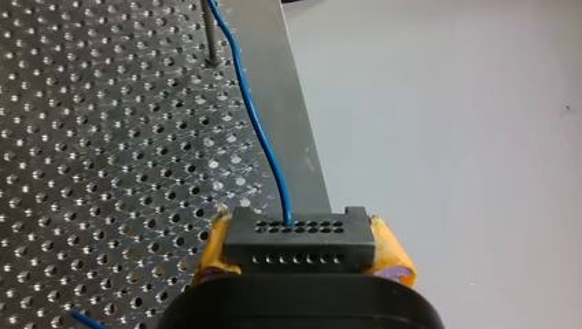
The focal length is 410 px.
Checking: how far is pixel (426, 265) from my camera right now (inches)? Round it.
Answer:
Approximately 24 in.
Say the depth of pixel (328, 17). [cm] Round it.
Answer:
Approximately 69 cm.
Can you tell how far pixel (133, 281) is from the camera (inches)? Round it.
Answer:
Approximately 13 in.
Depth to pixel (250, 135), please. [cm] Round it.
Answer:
Approximately 37 cm.
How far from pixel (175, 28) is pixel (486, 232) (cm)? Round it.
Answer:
Approximately 53 cm.
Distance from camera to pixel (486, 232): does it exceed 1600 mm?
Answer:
Nope.
